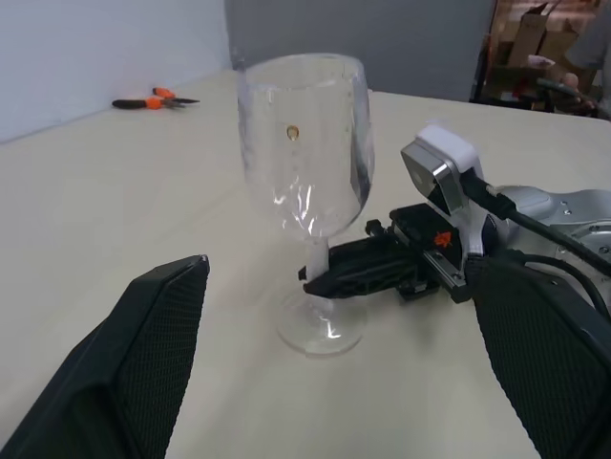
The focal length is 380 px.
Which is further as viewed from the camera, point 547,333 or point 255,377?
point 255,377

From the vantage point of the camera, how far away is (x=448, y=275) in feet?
0.827

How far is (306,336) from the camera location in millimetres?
275

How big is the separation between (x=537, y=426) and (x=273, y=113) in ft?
0.502

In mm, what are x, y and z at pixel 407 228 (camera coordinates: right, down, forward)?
(72, -2, 272)

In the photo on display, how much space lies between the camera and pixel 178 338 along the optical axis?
0.260 ft

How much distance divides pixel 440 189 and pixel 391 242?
7.1 centimetres

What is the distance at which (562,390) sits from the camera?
0.067m

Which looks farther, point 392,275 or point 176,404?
point 392,275

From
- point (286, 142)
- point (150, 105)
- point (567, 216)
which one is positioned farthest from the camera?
point (150, 105)

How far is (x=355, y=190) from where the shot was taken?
20.4 centimetres

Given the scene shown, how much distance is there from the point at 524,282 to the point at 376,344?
8.05 inches

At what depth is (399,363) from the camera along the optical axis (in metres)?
0.257

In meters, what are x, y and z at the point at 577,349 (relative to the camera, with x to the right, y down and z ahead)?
(0.046, 0.020, 0.063)

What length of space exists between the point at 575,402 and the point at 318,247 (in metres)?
0.183

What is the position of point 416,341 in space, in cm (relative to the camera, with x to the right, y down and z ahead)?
(7.9, 8.0, 27.0)

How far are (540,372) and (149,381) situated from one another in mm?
74

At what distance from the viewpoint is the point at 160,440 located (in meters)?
0.071

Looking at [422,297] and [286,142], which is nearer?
[286,142]

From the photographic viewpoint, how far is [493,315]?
0.294 feet

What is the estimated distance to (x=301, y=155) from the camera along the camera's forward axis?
0.187 m

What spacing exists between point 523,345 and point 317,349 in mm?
201

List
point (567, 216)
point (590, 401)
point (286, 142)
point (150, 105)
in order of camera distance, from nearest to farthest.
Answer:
1. point (590, 401)
2. point (286, 142)
3. point (567, 216)
4. point (150, 105)
